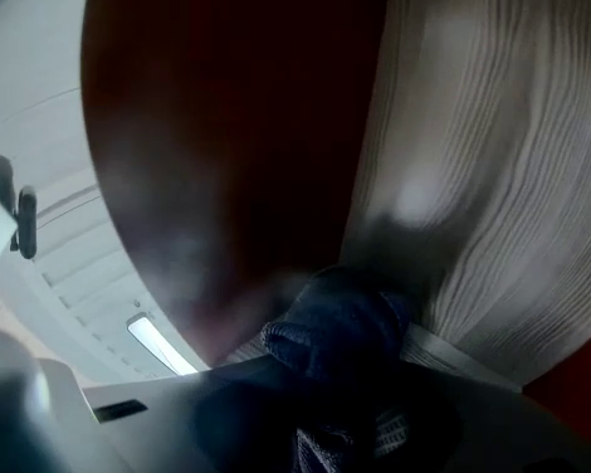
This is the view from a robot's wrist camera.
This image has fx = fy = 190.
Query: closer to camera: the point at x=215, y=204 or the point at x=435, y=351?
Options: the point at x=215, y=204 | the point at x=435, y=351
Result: the point at x=215, y=204
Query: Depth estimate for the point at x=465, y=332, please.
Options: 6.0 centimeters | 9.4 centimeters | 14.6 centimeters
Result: 9.4 centimeters
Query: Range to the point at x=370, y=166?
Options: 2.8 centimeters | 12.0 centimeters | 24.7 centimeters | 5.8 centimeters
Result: 12.0 centimeters
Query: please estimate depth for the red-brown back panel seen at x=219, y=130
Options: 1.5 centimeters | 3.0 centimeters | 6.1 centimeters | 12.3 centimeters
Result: 6.1 centimeters
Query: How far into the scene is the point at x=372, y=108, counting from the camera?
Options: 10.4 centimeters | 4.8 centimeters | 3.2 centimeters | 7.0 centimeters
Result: 10.4 centimeters
